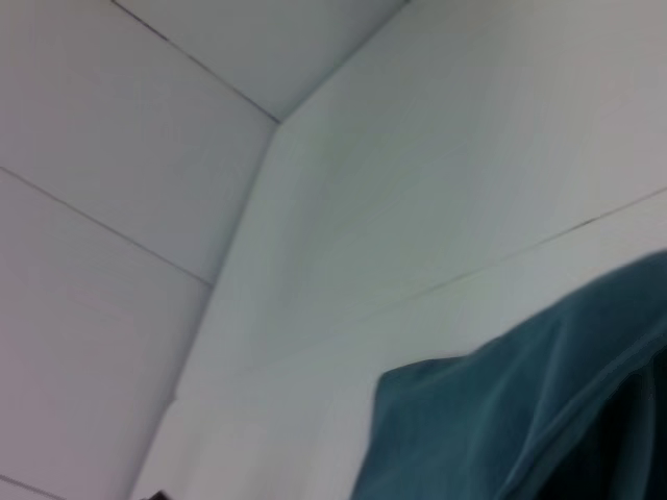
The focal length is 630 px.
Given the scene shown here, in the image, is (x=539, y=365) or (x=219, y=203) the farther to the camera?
(x=219, y=203)

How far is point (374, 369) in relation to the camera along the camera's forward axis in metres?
0.539

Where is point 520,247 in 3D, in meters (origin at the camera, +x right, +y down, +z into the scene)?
(0.133, -0.004, 0.465)

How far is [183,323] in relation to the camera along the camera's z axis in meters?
1.028

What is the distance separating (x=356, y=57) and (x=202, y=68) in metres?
0.312

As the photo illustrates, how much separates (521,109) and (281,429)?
14.76 inches

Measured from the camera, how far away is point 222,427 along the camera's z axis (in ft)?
2.441

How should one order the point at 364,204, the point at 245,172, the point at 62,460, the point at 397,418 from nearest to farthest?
the point at 397,418
the point at 364,204
the point at 62,460
the point at 245,172

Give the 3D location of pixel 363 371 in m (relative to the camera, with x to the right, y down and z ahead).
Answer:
(0.021, 0.104, 0.552)

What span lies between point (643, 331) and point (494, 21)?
1.521 feet

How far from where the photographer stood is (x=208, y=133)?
116.1 centimetres

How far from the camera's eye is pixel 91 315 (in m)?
0.938

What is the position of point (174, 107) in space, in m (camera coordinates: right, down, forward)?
(-0.292, -0.258, 1.127)

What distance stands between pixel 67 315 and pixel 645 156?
790 millimetres

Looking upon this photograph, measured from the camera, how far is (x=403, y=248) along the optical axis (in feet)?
1.982

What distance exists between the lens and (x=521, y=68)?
0.597m

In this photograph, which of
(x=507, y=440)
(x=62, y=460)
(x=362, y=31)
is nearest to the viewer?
(x=507, y=440)

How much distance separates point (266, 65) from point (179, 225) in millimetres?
332

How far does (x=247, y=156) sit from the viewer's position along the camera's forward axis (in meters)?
1.206

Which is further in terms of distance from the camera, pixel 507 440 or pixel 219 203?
pixel 219 203

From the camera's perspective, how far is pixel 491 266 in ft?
1.575

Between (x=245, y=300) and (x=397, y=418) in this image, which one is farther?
(x=245, y=300)

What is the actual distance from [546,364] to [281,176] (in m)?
0.743
